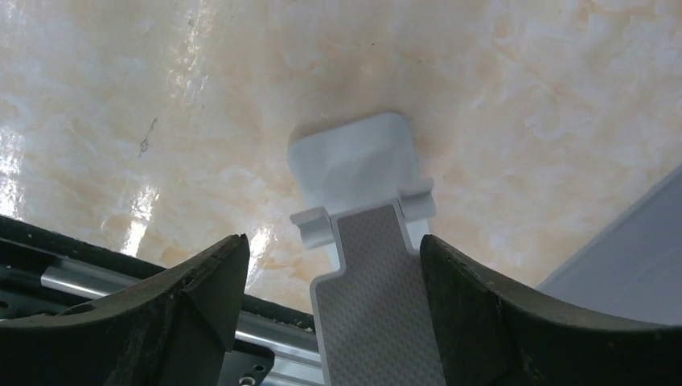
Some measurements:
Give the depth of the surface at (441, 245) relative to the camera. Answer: 12.6 cm
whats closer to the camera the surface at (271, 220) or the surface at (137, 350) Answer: the surface at (137, 350)
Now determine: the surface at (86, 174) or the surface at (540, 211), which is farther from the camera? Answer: the surface at (540, 211)
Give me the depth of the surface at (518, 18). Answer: 16.2 cm
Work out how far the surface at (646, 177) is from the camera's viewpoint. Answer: 21.6 cm
